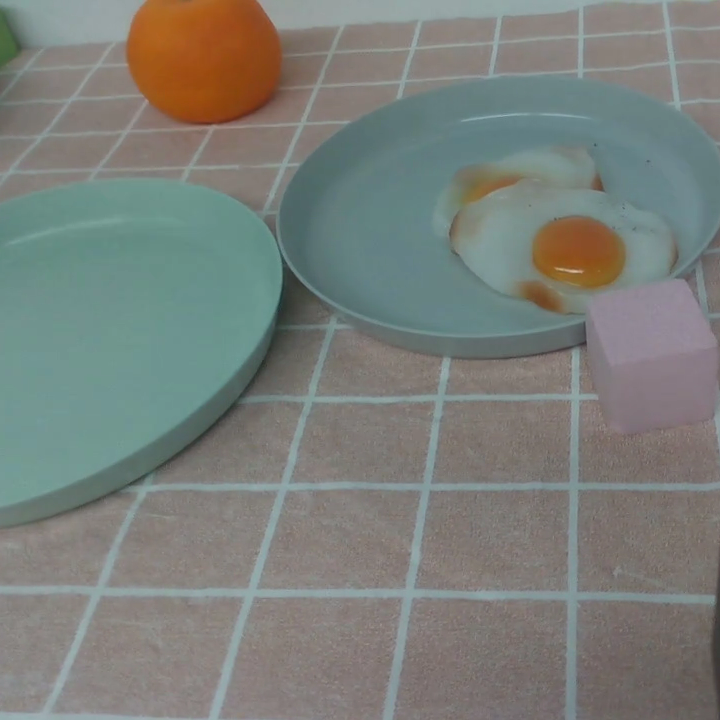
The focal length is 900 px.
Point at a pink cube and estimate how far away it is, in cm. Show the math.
Position in the image: (653, 343)
Opposite edges: (641, 286), (666, 427)
Apparent size = √((666 − 641)² + (427 − 286)²) = 143 px
Actual size ≈ 4.7 cm
Depth = focal length × actual size / apparent size = 900 × 4.7 / 143 = 29.6 cm
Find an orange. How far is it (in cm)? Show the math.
Position in the image: (204, 46)
Opposite edges: (128, 62), (281, 62)
Apparent size = 281 − 128 = 153 px
Actual size ≈ 7.4 cm
Depth = focal length × actual size / apparent size = 900 × 7.4 / 153 = 43.5 cm
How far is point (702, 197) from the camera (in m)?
0.38
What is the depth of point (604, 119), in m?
0.43
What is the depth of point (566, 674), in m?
0.24
